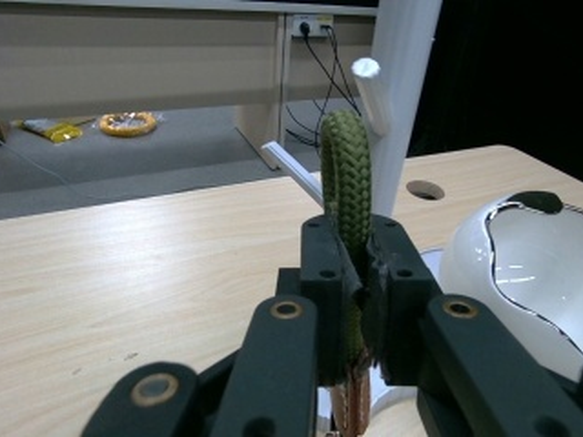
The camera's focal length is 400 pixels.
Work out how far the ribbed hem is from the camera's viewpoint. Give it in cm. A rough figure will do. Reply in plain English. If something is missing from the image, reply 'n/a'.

n/a

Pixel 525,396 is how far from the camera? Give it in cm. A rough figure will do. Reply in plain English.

Its depth is about 5 cm.

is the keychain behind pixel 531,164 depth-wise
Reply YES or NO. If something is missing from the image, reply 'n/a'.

NO.

